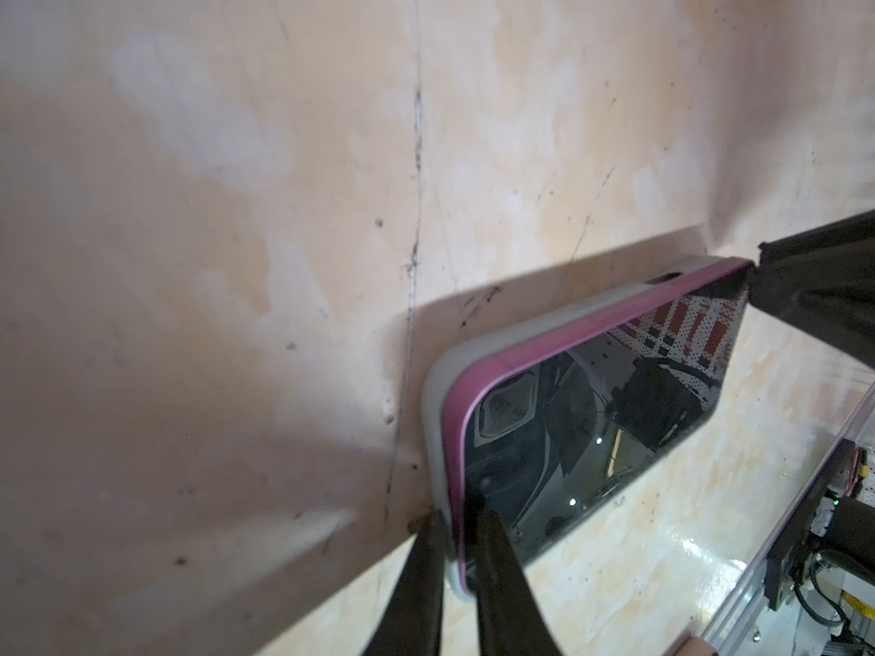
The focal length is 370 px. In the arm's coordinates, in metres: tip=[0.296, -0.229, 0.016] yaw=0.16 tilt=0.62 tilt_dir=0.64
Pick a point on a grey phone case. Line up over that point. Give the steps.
Grey phone case: at (436, 409)
Spot straight below the gripper: (456, 538)
Gap right in the image ≈ -0.005 m
Gap up in the image ≈ 0.033 m
Image right, in the arm's axes = (cos(yaw), sin(yaw)) = (cos(0.16), sin(0.16)) = (0.987, 0.159)
Image up, in the arm's axes = (-sin(yaw), cos(yaw)) = (-0.159, 0.987)
Move = gap right · image right + gap up · image up = -0.005 · (0.987, 0.159) + 0.033 · (-0.159, 0.987) = (-0.010, 0.032) m
Target = tip + move = (0.296, -0.229) + (-0.010, 0.032) = (0.286, -0.197) m
Distance to move = √((-0.010)² + 0.032²) = 0.034 m
Already lined up (within 0.02 m)? 0.034 ≥ 0.02, so no
